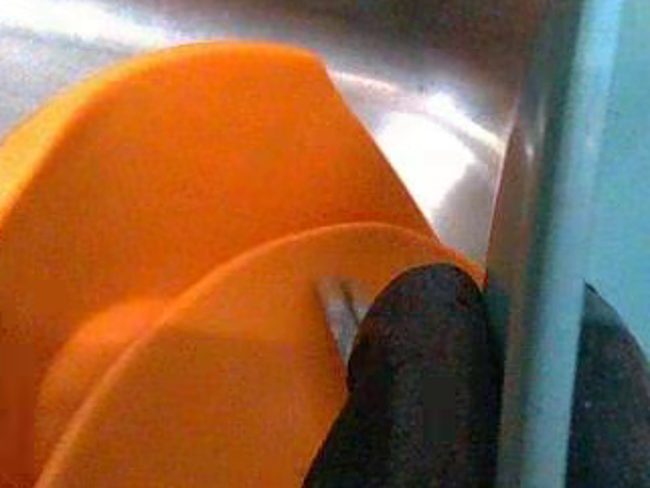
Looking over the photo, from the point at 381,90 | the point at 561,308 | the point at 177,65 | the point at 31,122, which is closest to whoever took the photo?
the point at 561,308

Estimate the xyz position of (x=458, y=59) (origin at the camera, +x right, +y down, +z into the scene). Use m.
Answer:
(0.054, -0.074, 0.325)

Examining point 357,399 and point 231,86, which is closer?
point 357,399

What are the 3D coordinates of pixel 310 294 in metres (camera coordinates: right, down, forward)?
(-0.004, 0.013, 0.216)

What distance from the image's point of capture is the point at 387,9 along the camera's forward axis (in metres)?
0.309

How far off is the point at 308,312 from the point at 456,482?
0.153 meters

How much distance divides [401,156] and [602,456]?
0.258 m

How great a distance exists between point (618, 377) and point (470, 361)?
0.013 meters

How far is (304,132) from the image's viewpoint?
0.243m

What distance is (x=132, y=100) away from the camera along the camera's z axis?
7.92 inches

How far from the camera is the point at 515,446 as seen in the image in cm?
6.1

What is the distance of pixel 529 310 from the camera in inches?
2.42

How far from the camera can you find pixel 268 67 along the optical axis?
0.231 m

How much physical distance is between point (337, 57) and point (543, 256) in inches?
10.61

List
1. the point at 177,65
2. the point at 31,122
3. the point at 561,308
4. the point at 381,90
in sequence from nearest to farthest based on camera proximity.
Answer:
the point at 561,308 < the point at 31,122 < the point at 177,65 < the point at 381,90

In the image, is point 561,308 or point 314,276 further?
point 314,276

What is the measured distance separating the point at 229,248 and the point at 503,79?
15.3 cm

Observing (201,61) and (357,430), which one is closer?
(357,430)

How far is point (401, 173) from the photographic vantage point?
311mm

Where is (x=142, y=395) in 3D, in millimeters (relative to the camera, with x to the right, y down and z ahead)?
(-38, 32, 177)

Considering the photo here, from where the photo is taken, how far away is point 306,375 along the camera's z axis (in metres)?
0.205

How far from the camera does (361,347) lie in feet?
0.252

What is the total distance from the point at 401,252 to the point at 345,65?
0.123m
